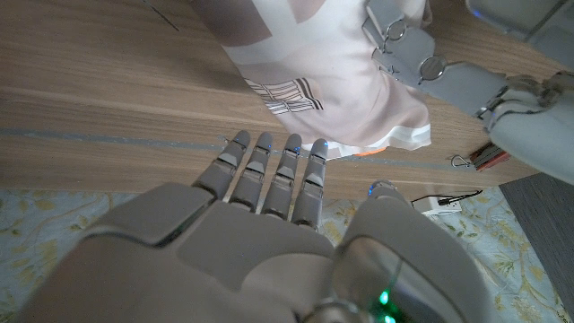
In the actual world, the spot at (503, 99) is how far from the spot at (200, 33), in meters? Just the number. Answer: 0.217
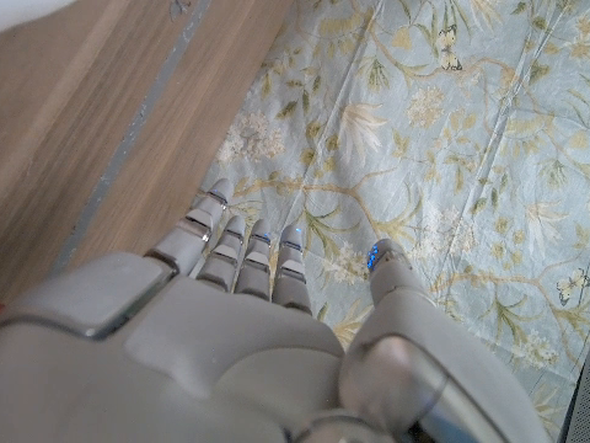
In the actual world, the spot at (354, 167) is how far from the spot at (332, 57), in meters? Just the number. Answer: 0.201
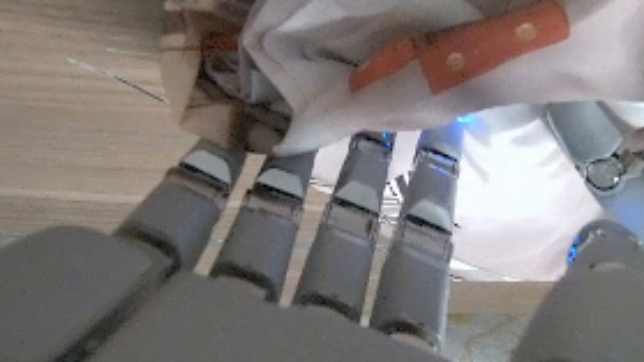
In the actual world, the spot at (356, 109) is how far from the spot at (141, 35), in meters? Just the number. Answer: 0.099
